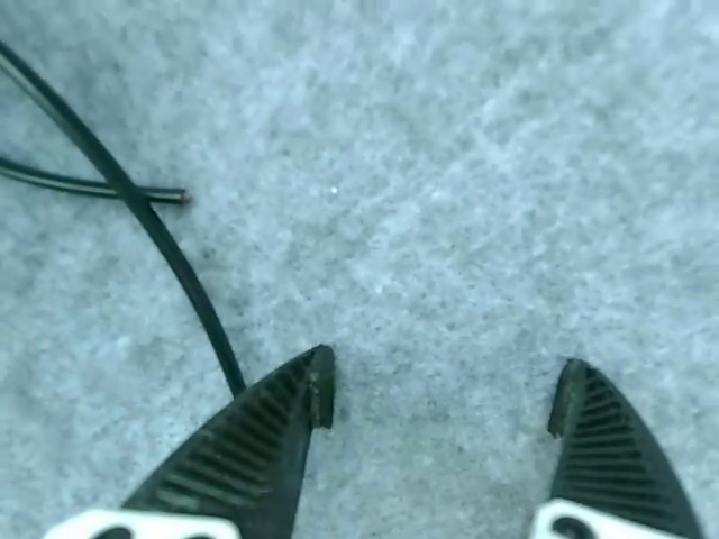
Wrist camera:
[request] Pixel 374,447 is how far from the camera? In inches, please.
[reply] It's roughly 6.4 in from the lens.
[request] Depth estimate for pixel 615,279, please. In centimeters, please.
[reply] Depth: 14.4 cm.
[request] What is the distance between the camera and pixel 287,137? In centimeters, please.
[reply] Around 14.5 cm.
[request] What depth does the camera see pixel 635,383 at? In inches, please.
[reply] The depth is 5.9 in.
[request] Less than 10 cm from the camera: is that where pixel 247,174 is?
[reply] no
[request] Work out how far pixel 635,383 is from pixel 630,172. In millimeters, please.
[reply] roughly 61 mm
